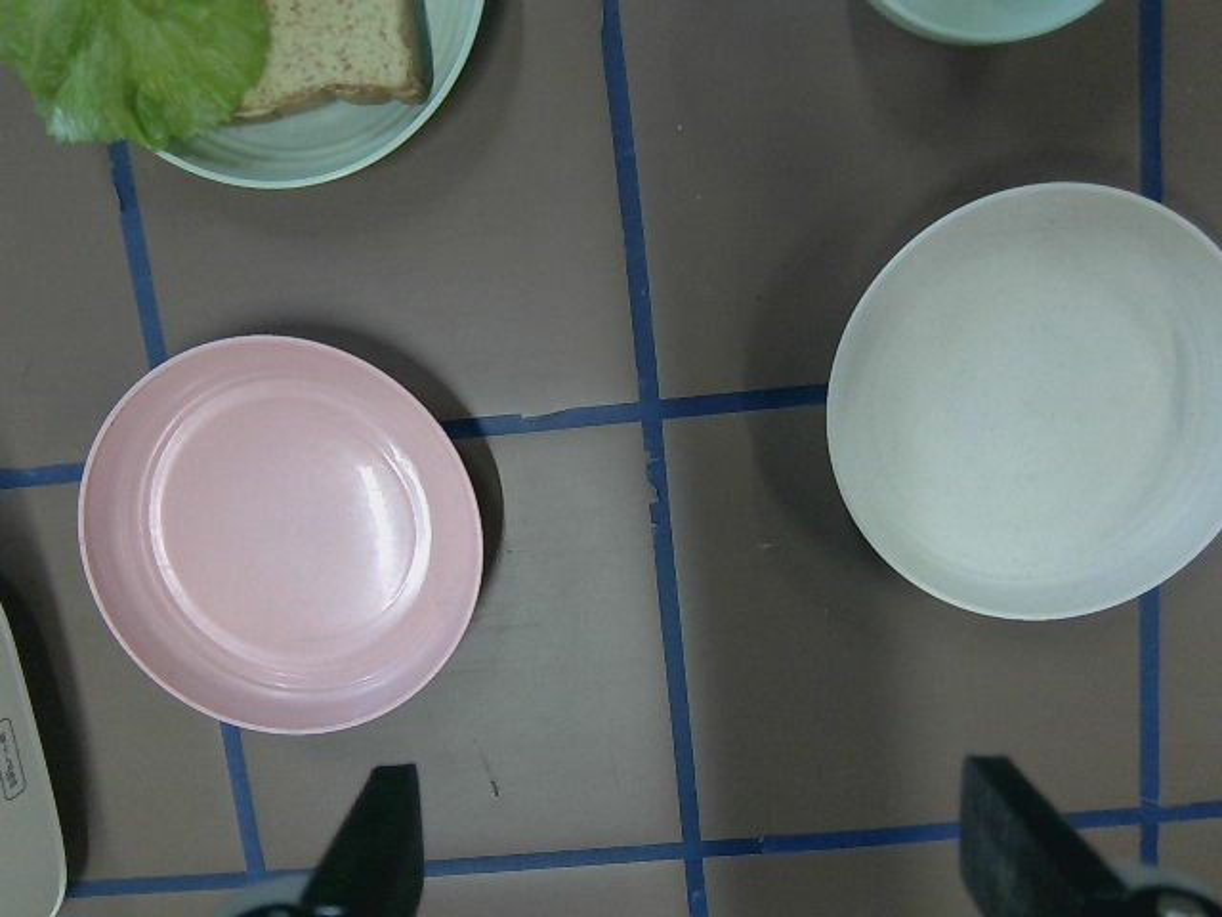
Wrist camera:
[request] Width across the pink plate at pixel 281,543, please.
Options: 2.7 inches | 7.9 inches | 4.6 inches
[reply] 7.9 inches
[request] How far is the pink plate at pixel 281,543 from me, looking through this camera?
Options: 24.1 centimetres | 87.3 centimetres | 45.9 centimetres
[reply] 45.9 centimetres
